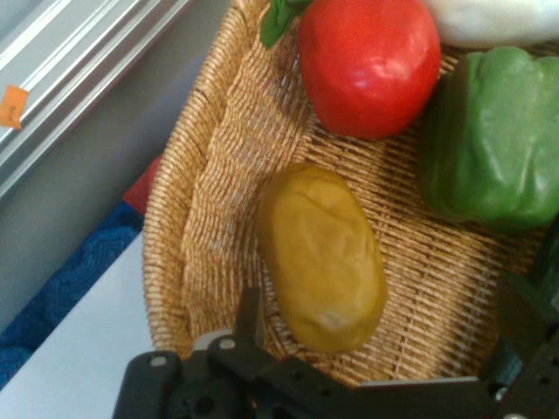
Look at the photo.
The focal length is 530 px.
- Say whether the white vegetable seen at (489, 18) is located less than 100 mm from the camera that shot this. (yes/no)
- no
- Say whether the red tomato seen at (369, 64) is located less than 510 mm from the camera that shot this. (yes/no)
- yes
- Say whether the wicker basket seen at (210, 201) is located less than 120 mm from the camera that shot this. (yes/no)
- no
